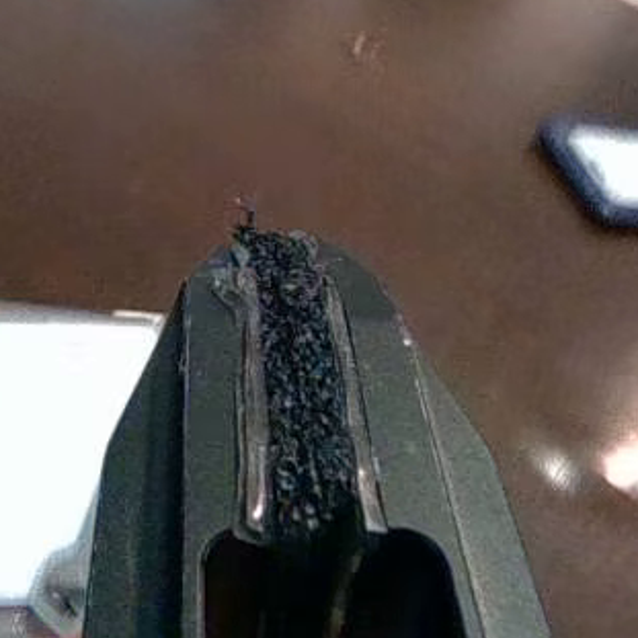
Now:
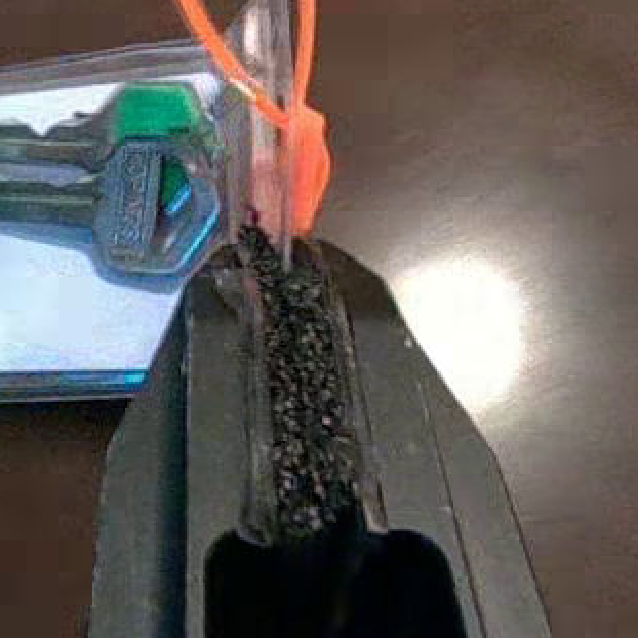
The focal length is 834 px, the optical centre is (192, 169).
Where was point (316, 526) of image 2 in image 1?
on the gripper
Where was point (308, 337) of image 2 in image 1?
on the gripper
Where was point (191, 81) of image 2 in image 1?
hidden
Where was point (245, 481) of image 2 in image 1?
on the gripper
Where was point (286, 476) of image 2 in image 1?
on the gripper
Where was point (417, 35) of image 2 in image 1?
hidden
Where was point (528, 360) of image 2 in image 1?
out of view
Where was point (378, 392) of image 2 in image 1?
on the gripper
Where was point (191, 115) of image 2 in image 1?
hidden
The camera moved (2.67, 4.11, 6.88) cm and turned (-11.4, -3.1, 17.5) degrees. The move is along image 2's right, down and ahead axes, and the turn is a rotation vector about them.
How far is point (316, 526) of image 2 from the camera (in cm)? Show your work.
Same point in image 1: it moves with the camera, so can't triangulate
Depth by eye ~ 6.7 cm
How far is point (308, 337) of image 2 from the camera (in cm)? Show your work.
Same point in image 1: it moves with the camera, so can't triangulate
Depth by eye ~ 8.2 cm
